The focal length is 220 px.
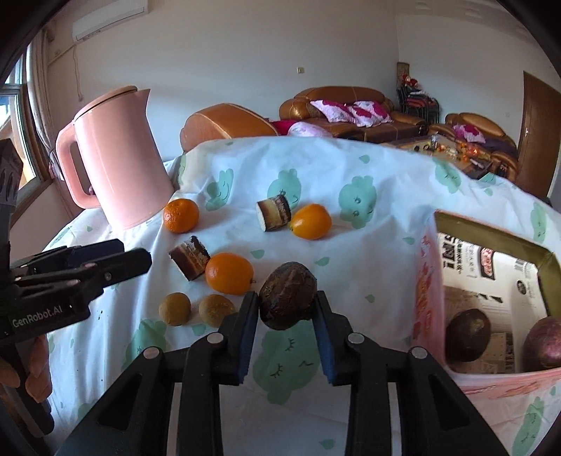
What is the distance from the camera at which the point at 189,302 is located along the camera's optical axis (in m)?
0.159

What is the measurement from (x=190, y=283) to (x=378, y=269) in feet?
0.562

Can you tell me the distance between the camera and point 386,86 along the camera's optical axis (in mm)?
2832

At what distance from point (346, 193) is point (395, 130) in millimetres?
2641

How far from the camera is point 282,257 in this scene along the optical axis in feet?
0.661

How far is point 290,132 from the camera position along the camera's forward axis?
3.962 ft

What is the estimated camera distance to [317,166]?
25.4 cm

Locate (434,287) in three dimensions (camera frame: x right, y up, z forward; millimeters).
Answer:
(98, -30, 112)

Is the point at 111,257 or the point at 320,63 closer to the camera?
the point at 111,257

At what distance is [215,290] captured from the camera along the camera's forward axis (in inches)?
7.01

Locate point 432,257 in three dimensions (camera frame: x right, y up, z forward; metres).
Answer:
(0.109, -0.012, 0.130)

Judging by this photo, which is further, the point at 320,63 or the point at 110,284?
the point at 320,63

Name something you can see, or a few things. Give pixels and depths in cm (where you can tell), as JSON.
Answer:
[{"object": "tablecloth", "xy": [315, 168], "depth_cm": 25.5}, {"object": "dark wrinkled fruit", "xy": [287, 295], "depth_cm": 9.8}, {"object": "purple fruit", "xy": [543, 342]}, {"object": "pink box", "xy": [425, 281], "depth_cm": 13.4}]

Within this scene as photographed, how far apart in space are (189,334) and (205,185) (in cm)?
22.1

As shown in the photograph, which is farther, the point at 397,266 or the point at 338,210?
the point at 338,210

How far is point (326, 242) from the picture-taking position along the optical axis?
8.24 inches

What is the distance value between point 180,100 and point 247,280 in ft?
7.458

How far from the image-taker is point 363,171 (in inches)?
9.00
